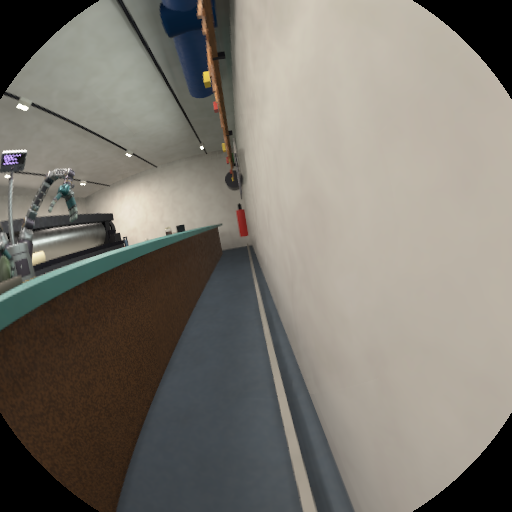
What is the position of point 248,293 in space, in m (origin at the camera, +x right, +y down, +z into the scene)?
(-0.093, 0.467, 2.217)

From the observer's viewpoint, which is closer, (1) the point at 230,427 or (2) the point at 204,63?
(1) the point at 230,427

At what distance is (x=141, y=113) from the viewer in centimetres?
218.2

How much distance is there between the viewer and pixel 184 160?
17.158 ft

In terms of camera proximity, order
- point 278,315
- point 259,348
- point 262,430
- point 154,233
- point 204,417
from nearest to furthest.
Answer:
1. point 262,430
2. point 204,417
3. point 259,348
4. point 278,315
5. point 154,233

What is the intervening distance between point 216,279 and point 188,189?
12.941 feet

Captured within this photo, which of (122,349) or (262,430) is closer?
(262,430)

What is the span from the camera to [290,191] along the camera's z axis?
0.621 metres

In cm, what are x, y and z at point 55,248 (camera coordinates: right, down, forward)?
(-310.6, -11.6, 154.4)

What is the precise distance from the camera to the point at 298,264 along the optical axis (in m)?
0.699

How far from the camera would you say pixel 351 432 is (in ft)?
0.895

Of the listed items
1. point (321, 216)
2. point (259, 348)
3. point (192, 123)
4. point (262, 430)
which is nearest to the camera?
point (321, 216)

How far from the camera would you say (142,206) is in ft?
17.758

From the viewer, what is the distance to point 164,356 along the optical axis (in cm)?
106.2

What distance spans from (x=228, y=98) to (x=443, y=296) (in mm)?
4008

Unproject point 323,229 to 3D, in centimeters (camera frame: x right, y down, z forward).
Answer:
(16.3, -6.4, 41.3)

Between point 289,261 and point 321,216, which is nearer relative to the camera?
point 321,216

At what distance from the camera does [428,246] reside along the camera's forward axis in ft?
0.427

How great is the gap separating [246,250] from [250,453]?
4.853 m

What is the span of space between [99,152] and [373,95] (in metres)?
5.357

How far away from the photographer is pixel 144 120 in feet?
8.023

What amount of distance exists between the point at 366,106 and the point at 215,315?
1.904 m

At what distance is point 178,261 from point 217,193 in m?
4.358
